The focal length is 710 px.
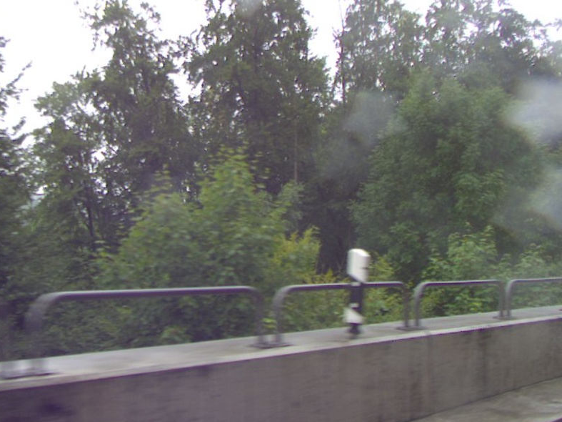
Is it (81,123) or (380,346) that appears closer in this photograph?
(380,346)

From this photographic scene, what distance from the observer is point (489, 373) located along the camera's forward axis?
7.32 metres

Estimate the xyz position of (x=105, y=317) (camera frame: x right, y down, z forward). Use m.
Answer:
(-5.02, 2.93, 19.84)

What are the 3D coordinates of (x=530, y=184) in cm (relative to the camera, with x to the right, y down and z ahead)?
(825, -79, 2678)

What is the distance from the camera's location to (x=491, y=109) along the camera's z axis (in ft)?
88.7

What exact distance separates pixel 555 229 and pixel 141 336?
18092 millimetres

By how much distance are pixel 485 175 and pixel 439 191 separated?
1775mm

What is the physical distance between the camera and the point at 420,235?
24684 millimetres

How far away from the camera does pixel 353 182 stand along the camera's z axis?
113 feet

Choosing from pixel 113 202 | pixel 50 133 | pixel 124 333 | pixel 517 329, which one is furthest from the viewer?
pixel 113 202

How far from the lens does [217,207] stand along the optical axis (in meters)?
14.3

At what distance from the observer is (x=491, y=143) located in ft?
87.7

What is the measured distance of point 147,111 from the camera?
1142 inches

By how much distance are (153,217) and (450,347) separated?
7.94m

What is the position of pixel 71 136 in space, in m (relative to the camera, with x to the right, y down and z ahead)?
(-8.19, -2.89, 27.16)

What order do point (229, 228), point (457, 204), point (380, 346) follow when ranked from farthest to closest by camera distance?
point (457, 204) > point (229, 228) > point (380, 346)

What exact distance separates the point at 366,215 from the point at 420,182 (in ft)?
8.58

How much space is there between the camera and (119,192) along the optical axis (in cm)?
3024

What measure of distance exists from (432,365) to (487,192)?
1903 centimetres

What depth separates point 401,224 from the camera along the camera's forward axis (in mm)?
25244

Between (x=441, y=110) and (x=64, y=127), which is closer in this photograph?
(x=441, y=110)

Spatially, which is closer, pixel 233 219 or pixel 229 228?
pixel 233 219

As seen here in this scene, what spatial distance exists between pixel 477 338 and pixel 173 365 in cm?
1133
